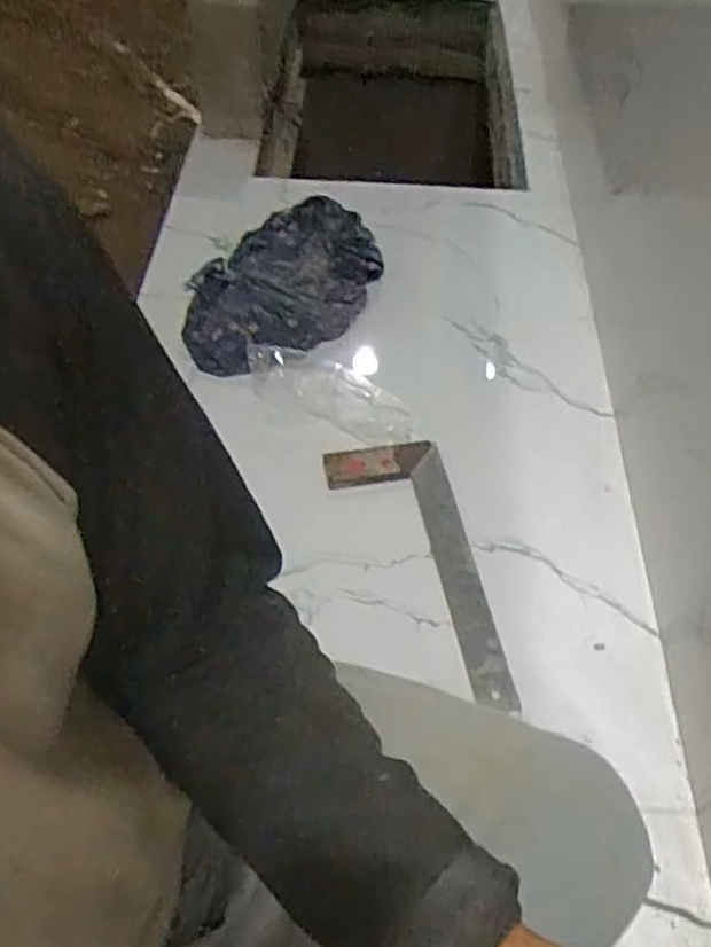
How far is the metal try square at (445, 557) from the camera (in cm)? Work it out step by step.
Edges: (394, 444), (479, 703)
Real span ≈ 26.6 cm
Span in the image = √((479 − 394)² + (703 − 444)²) = 273 px
Focal length ≈ 760 px
Distance from the camera = focal length × real span / span in the image = 760 × 26.6 / 273 = 74.1 cm
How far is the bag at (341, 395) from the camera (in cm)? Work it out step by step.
Edges: (248, 356), (413, 427)
Real span ≈ 21.0 cm
Span in the image = √((413 − 248)² + (427 − 356)²) = 180 px
Distance from the camera = focal length × real span / span in the image = 760 × 21.0 / 180 = 88.7 cm
